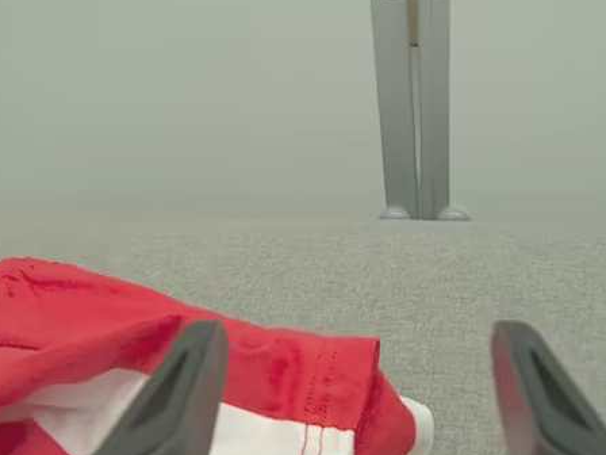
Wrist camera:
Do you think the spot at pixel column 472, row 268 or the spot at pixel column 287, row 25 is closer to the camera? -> That's the spot at pixel column 472, row 268.
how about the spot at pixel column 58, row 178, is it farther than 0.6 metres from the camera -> yes
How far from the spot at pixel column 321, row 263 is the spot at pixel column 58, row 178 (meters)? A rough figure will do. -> 0.59 metres or so.
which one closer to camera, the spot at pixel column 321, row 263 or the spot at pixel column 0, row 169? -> The spot at pixel column 321, row 263 is the nearer one.
